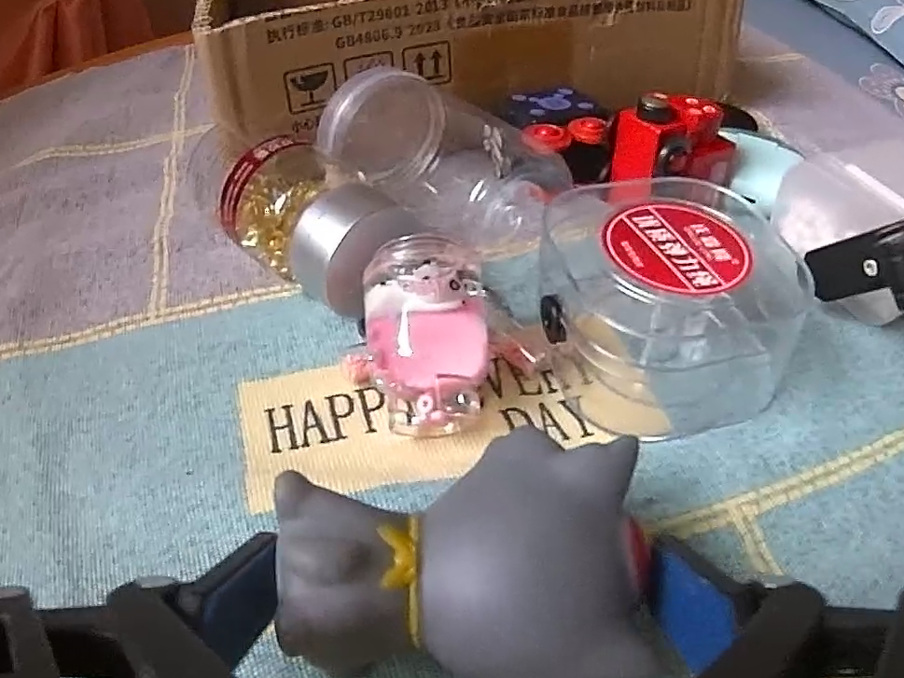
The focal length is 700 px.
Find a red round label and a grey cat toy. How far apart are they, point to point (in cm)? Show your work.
Red round label: at (676, 248), depth ≈ 18.8 cm
Grey cat toy: at (516, 580), depth ≈ 11.4 cm
Gap across the image ≈ 8.7 cm
Depth gap = 18.8 − 11.4 = 7.4 cm
Distance = √(gap across the image² + depth gap²) = √(8.7² + 7.4²) = 11.4 cm
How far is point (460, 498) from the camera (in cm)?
12.6
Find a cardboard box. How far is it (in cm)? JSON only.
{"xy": [495, 4], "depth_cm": 25.3}
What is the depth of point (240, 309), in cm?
23.2
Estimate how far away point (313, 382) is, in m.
0.21
